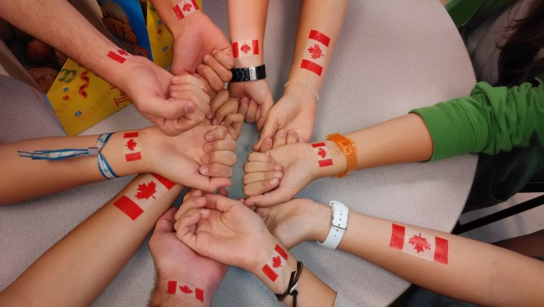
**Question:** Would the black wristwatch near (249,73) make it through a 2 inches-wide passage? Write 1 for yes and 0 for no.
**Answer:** 1

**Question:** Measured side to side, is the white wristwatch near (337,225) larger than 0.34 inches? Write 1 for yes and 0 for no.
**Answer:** 1

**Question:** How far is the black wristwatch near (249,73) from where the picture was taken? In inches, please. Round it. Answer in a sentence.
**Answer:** It's 23 inches away.

